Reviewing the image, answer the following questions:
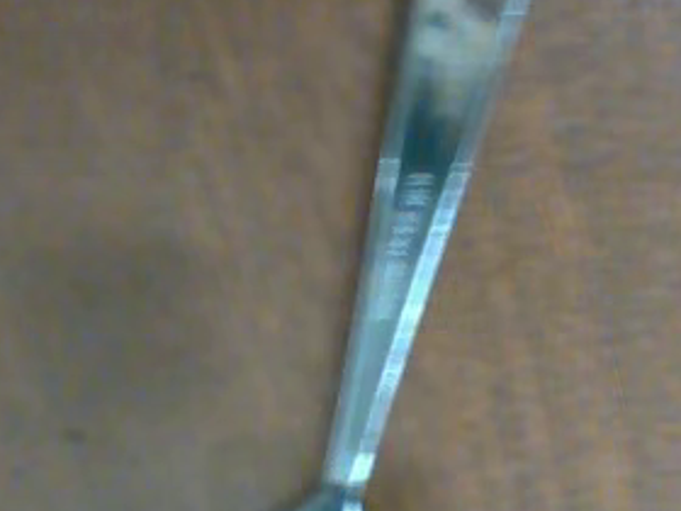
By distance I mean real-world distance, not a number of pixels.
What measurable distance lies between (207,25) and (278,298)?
59mm

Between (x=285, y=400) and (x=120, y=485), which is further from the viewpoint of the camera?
(x=120, y=485)

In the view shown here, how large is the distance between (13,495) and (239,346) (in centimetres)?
9.7

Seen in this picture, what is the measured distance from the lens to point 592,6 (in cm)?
13.9

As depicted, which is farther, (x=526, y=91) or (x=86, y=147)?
(x=86, y=147)

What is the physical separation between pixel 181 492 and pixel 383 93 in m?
0.116

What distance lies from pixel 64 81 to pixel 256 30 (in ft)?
0.160

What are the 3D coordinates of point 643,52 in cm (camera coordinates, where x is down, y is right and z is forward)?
(-3.4, 5.1, 13.8)

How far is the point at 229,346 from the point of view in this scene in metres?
0.183

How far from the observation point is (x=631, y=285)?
150mm

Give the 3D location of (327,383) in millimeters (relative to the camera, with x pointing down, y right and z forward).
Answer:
(29, -3, 177)

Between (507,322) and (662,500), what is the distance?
4.8 cm

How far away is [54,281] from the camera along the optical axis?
0.194m

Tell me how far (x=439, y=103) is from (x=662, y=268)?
51 millimetres

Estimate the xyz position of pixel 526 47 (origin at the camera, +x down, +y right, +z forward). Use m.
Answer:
(-0.037, 0.033, 0.144)

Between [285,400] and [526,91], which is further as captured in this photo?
[285,400]

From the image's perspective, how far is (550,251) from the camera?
0.153 meters

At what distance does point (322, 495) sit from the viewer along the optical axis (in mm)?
180

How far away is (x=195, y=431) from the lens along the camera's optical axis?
0.194m

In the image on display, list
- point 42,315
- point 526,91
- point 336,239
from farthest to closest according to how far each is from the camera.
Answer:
1. point 42,315
2. point 336,239
3. point 526,91

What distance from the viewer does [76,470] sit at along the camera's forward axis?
21.2 centimetres

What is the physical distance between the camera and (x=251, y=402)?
186mm

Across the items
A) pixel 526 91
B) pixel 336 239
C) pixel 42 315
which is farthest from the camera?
pixel 42 315
